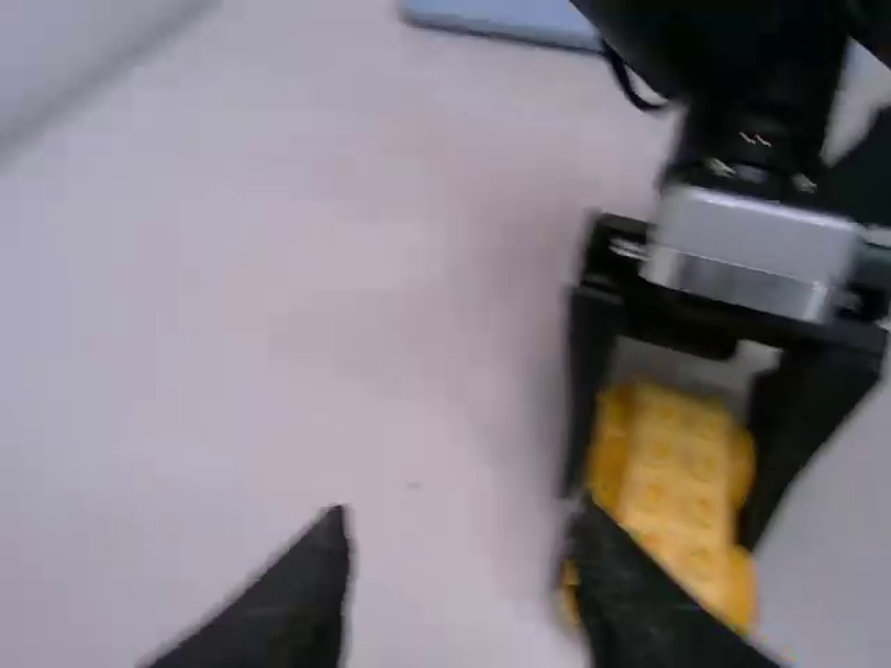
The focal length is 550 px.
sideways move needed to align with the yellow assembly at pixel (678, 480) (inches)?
right: 3.0
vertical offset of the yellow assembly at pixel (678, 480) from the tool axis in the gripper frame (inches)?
down: 2.2
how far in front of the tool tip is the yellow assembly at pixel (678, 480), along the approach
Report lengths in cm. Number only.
7.9
